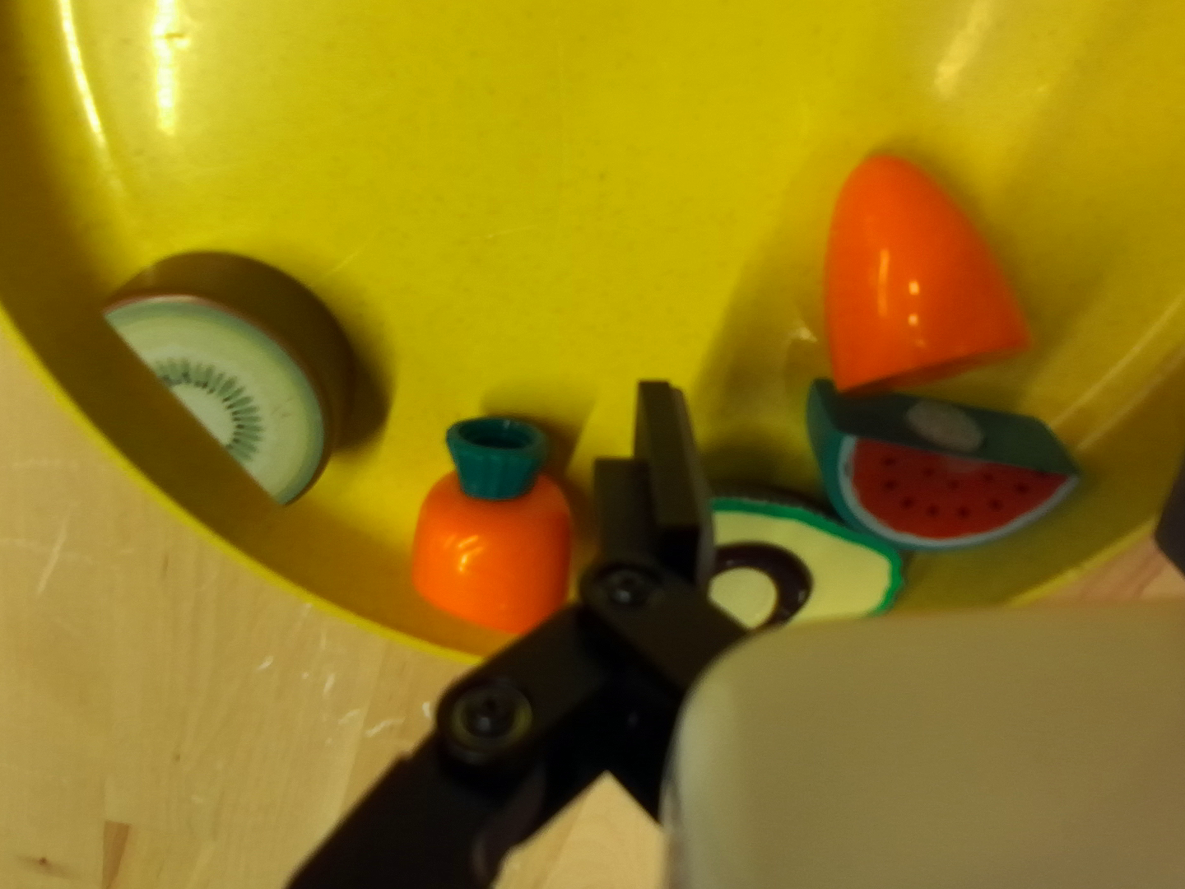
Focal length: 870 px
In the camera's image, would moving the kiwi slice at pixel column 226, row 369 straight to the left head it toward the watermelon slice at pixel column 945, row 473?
No.
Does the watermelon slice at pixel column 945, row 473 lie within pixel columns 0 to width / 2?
No.
